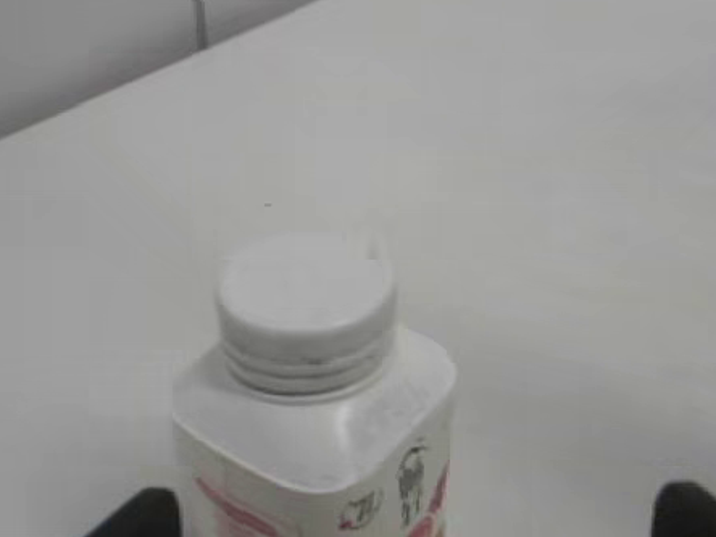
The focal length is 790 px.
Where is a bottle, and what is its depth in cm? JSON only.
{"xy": [326, 528], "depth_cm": 17.4}
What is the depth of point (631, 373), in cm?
30.8
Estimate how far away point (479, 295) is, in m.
0.347
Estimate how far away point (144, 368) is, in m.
0.312
